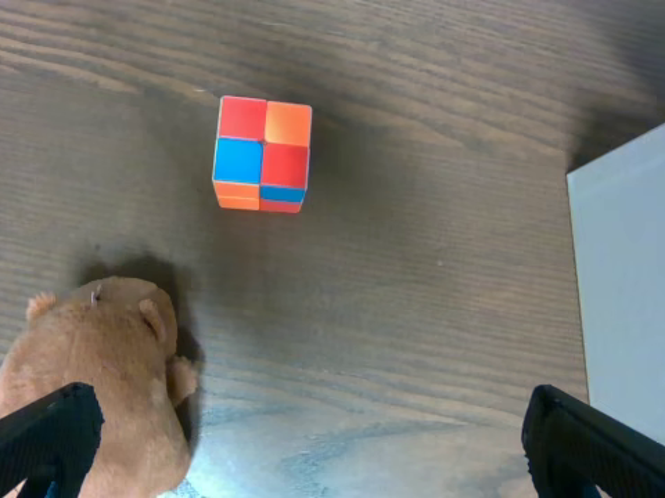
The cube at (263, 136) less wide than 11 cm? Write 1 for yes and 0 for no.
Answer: 1
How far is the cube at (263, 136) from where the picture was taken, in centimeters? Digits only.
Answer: 23.9
